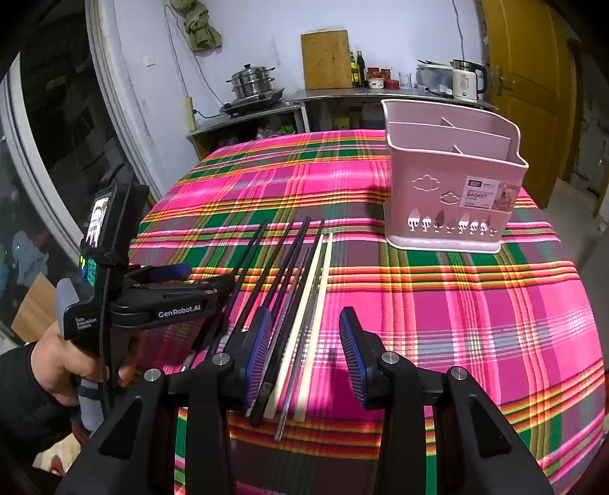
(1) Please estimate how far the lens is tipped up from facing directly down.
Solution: 47 degrees
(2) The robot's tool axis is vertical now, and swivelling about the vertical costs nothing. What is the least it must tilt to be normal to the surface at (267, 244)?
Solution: 0 degrees
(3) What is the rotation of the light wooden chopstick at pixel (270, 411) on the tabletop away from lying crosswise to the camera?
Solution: 62 degrees
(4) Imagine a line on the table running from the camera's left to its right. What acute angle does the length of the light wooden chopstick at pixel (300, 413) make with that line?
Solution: 73 degrees
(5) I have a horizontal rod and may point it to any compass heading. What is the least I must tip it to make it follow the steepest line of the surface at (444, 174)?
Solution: 87 degrees
